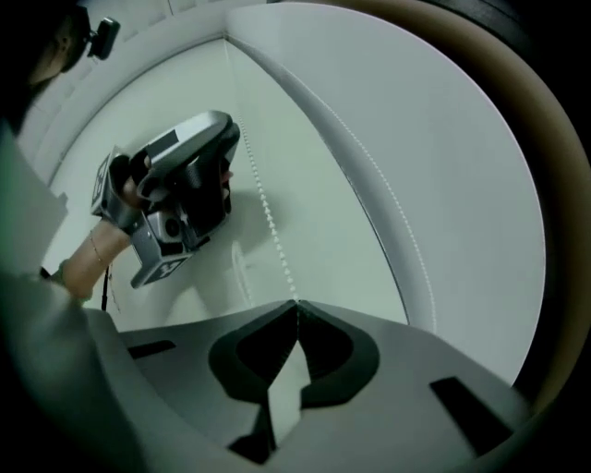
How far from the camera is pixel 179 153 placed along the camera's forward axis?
8.9 cm

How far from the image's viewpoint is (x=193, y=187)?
121 millimetres

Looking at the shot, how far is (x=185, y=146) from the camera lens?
0.090 meters

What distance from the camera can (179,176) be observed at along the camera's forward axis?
10.3 centimetres
